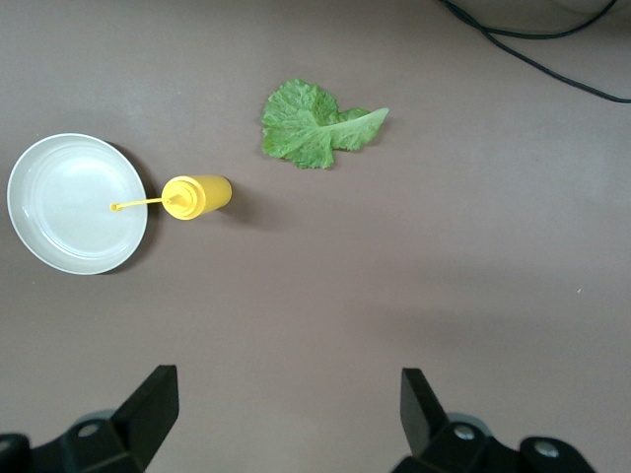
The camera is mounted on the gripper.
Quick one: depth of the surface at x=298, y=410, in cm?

60.7 cm

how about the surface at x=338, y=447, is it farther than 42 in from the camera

no

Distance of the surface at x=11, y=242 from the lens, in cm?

57.0 cm

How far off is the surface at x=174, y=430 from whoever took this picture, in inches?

24.3 in

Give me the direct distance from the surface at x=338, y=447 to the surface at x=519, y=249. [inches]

16.6 in

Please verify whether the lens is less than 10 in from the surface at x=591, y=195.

no

